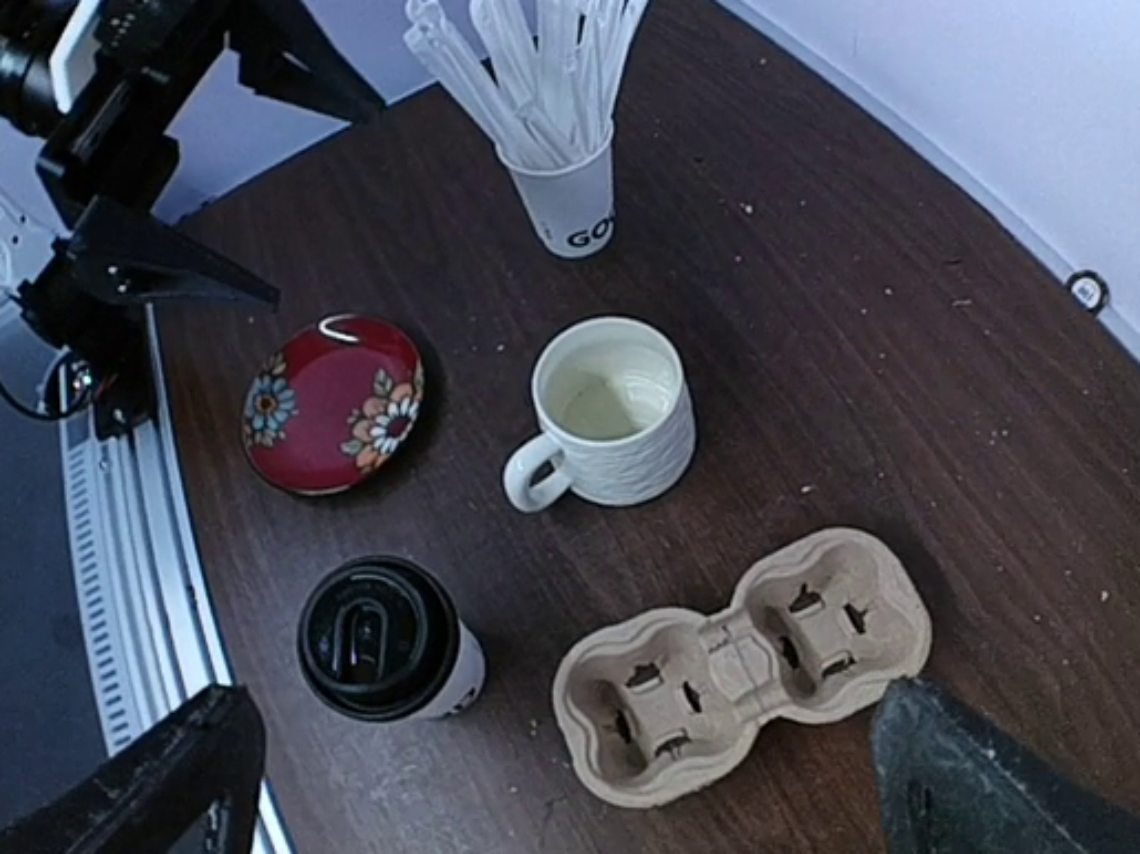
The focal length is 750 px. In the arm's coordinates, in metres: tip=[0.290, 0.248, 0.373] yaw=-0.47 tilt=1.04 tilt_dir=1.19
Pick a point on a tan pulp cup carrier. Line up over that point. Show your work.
Tan pulp cup carrier: at (665, 698)
Where the gripper would land: (659, 787)
Error right in the image: about 0.004 m
Error up in the image: about 0.056 m
Image right, in the arm's axes = (cos(yaw), sin(yaw)) = (cos(-0.47), sin(-0.47)) = (0.892, -0.453)
Image up, in the arm's axes = (-sin(yaw), cos(yaw)) = (0.453, 0.892)
Move = error right * image right + error up * image up = 0.004 * (0.892, -0.453) + 0.056 * (0.453, 0.892) = (0.029, 0.048) m
Target = tip + move = (0.290, 0.248) + (0.029, 0.048) = (0.319, 0.296) m
Length of the move = sqrt(0.029^2 + 0.048^2) = 0.056 m
Already lined up (within 0.02 m)? 0.056 >= 0.02, so no
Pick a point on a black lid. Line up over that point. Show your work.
Black lid: at (379, 631)
Where the gripper would land: (659, 787)
Error right in the image: about -0.132 m
Error up in the image: about 0.076 m
Image right, in the arm's axes = (cos(yaw), sin(yaw)) = (cos(-0.47), sin(-0.47)) = (0.892, -0.453)
Image up, in the arm's axes = (-sin(yaw), cos(yaw)) = (0.453, 0.892)
Move = error right * image right + error up * image up = -0.132 * (0.892, -0.453) + 0.076 * (0.453, 0.892) = (-0.083, 0.128) m
Target = tip + move = (0.290, 0.248) + (-0.083, 0.128) = (0.207, 0.376) m
Length of the move = sqrt((-0.083)^2 + 0.128^2) = 0.153 m
Already lined up (within 0.02 m)? 0.153 >= 0.02, so no
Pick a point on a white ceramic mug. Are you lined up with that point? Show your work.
White ceramic mug: at (625, 459)
Where the gripper would land: (659, 787)
Error right in the image: about -0.009 m
Error up in the image: about 0.187 m
Image right, in the arm's axes = (cos(yaw), sin(yaw)) = (cos(-0.47), sin(-0.47)) = (0.892, -0.453)
Image up, in the arm's axes = (-sin(yaw), cos(yaw)) = (0.453, 0.892)
Move = error right * image right + error up * image up = -0.009 * (0.892, -0.453) + 0.187 * (0.453, 0.892) = (0.077, 0.171) m
Target = tip + move = (0.290, 0.248) + (0.077, 0.171) = (0.367, 0.419) m
Length of the move = sqrt(0.077^2 + 0.171^2) = 0.188 m
Lined up (within 0.02 m)? 0.188 >= 0.02, so no
